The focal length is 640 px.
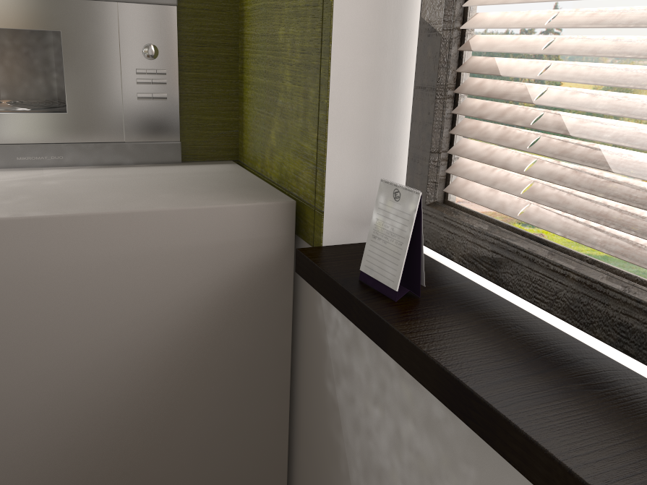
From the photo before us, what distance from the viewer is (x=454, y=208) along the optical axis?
3.70ft

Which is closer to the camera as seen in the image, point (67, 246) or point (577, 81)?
point (577, 81)

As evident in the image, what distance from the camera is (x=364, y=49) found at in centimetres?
116

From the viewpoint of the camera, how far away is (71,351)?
1199mm

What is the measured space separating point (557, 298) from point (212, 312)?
68 centimetres

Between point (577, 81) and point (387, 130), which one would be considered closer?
point (577, 81)

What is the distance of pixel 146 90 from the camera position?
1549 millimetres

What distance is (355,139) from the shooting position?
1205 mm

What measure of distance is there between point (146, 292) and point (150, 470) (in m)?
0.40

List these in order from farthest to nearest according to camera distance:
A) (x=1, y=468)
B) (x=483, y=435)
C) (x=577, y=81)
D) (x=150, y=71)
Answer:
(x=150, y=71)
(x=1, y=468)
(x=577, y=81)
(x=483, y=435)

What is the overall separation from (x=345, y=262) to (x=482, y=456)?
45 cm

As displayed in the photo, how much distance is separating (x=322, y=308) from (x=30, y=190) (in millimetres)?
628

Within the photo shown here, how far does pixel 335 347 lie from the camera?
1.22m

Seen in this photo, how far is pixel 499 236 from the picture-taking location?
996mm

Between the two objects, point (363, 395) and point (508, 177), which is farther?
point (363, 395)

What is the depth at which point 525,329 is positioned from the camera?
35.7 inches

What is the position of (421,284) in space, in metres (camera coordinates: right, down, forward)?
(0.16, 0.07, 1.01)

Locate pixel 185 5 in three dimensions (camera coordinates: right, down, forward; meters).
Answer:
(-0.33, -0.57, 1.54)

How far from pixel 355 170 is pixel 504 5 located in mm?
8268

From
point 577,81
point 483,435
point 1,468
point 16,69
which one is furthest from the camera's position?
point 16,69

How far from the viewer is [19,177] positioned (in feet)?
4.56

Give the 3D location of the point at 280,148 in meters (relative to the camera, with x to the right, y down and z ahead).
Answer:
(-0.09, -0.20, 1.40)

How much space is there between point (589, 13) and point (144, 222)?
2.64ft
